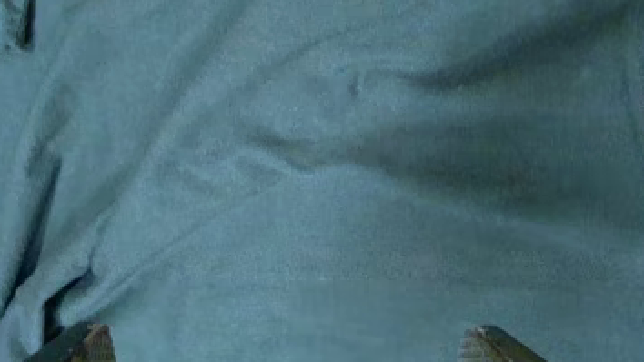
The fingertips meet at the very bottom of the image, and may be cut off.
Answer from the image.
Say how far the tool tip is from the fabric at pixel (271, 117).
Around 19.7 cm, I'd say.
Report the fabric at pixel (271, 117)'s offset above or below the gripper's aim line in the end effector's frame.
The gripper should go 3.8 cm down.
